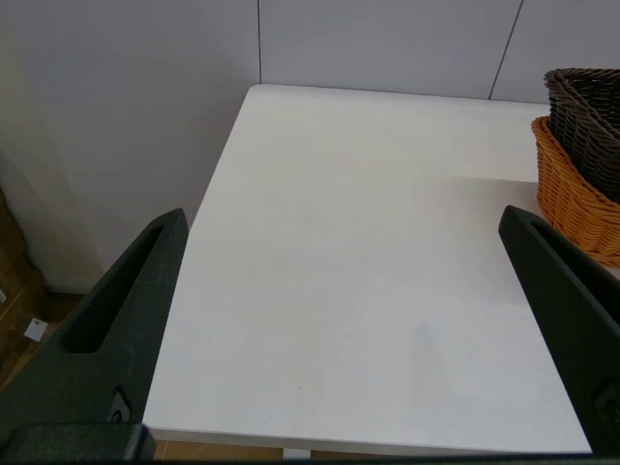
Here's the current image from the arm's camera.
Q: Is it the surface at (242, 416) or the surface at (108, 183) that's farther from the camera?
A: the surface at (108, 183)
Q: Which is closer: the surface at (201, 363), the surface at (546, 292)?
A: the surface at (546, 292)
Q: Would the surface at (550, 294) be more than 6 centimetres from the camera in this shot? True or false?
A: true
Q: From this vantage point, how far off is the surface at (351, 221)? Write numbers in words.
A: forty-five centimetres
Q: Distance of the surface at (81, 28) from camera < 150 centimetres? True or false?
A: true
